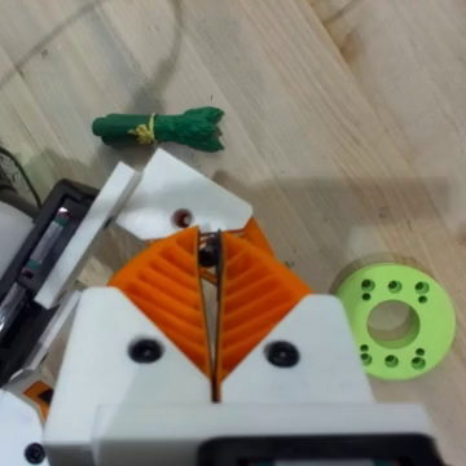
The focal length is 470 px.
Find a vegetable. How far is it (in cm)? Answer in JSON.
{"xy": [159, 128], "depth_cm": 36.8}
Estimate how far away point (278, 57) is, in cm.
36.5
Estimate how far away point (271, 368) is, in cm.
11.3
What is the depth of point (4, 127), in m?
0.408
